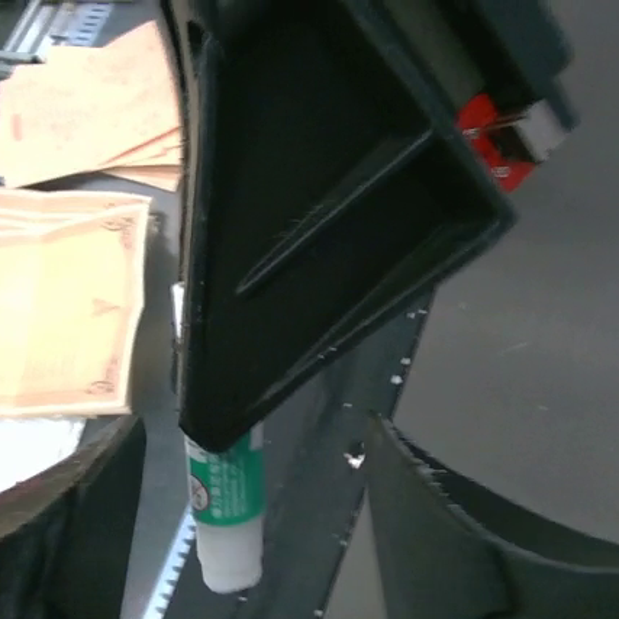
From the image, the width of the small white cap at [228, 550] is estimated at 1.6 cm.
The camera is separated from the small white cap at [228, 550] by 14.1 cm.
